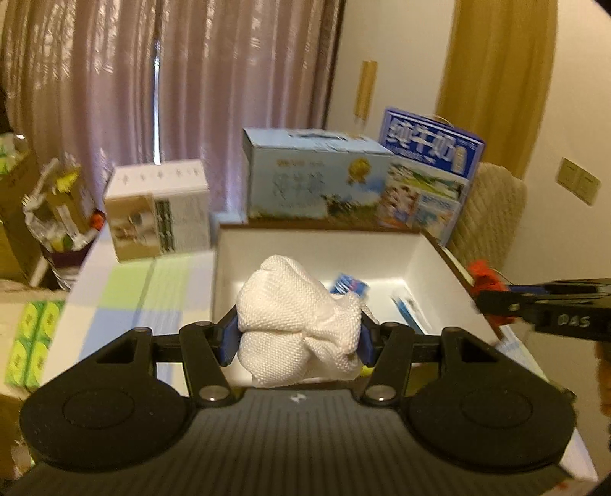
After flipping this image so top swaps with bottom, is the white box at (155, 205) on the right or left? left
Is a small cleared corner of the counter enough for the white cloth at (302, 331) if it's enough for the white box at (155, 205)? yes
